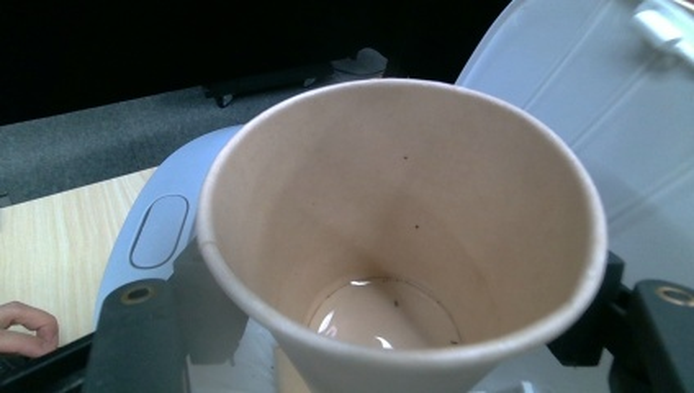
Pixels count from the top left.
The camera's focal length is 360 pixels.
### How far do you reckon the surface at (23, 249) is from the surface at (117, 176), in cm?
98.3 cm

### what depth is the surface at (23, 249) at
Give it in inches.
16.1 in

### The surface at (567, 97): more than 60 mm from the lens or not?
yes

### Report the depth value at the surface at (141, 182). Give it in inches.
19.3 in

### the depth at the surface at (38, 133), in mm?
1328 mm

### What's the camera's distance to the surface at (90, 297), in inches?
15.3 in

